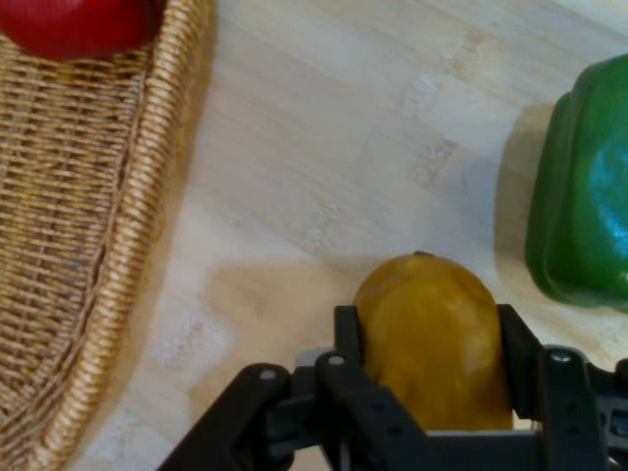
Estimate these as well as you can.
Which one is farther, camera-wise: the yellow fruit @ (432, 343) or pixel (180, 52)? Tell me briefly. Ranking the yellow fruit @ (432, 343) and pixel (180, 52) by depth, the farther comes out as pixel (180, 52).
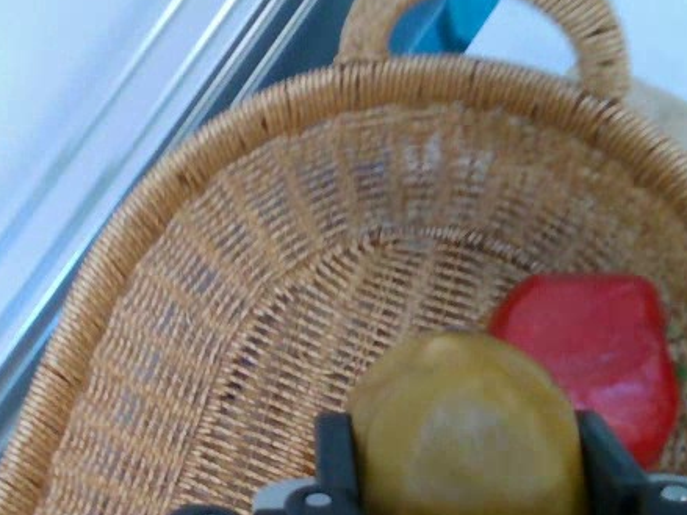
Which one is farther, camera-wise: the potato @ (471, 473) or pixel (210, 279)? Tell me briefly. Ranking the potato @ (471, 473) and pixel (210, 279) by depth, the farther comes out as pixel (210, 279).
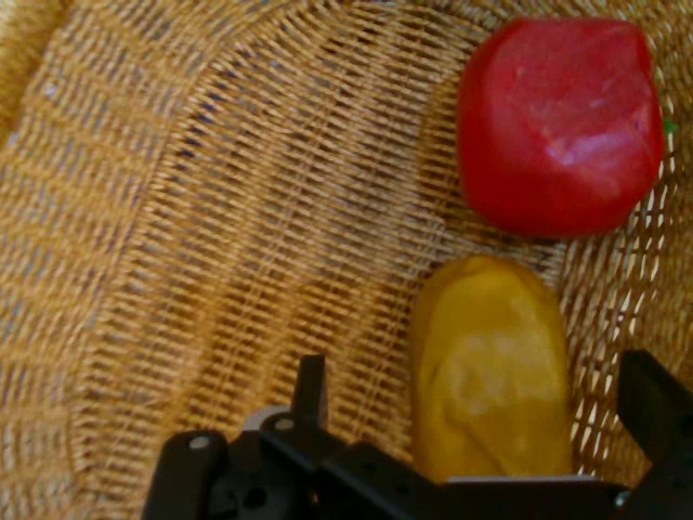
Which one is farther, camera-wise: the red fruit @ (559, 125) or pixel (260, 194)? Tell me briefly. Ranking the red fruit @ (559, 125) and pixel (260, 194) by depth, the farther comes out as pixel (260, 194).
